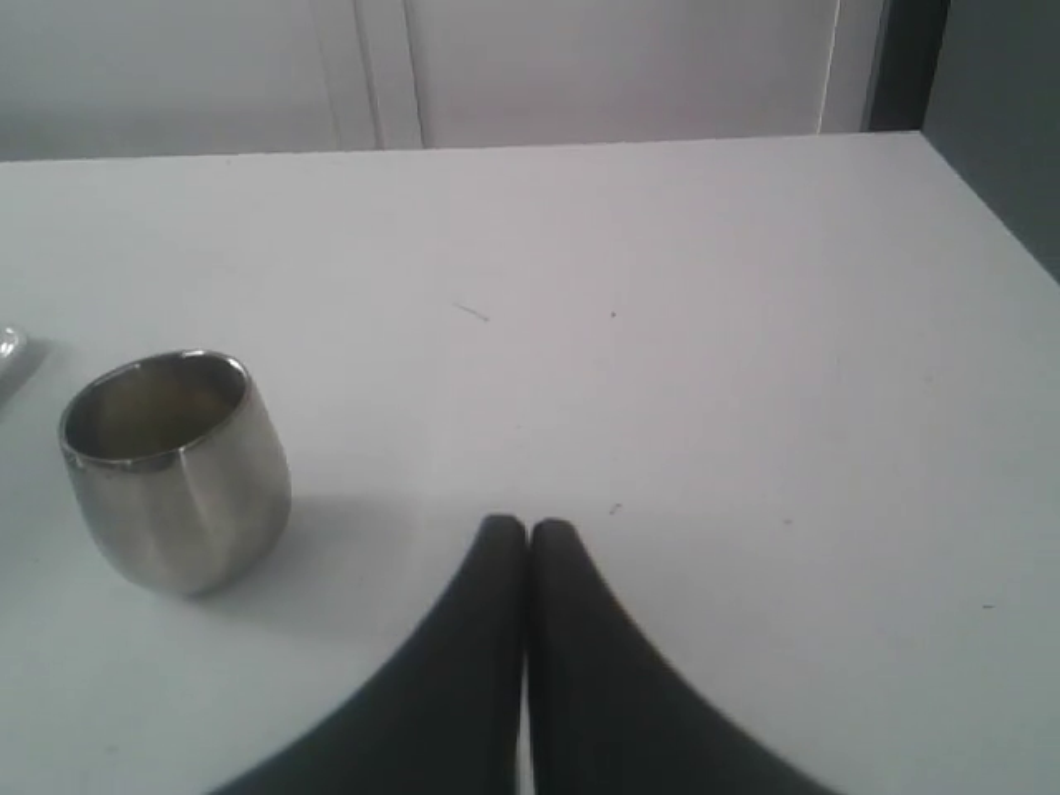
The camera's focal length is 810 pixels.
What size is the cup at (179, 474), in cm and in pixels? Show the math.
Real span ≈ 9.6 cm
Opposite edges: (134, 362), (224, 585)
Apparent span = √((224 − 134)² + (585 − 362)²) = 240 px
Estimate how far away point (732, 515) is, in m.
0.351
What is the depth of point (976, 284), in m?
0.490
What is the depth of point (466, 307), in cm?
50.6
